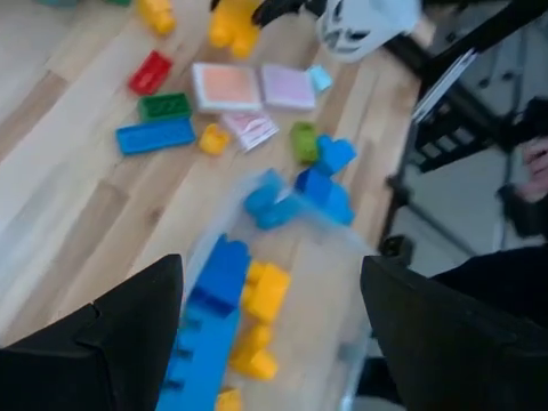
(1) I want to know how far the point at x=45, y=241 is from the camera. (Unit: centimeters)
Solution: About 36.9 centimeters.
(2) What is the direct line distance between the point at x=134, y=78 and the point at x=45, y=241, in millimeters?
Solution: I get 225 millimeters.
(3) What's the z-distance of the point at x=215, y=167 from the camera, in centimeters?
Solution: I'd estimate 49.8 centimeters.
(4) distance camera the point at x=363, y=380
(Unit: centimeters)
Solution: I'd say 52.4 centimeters.
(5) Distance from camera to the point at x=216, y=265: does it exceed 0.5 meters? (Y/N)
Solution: N.
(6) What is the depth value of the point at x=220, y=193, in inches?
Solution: Maybe 19.4 inches.
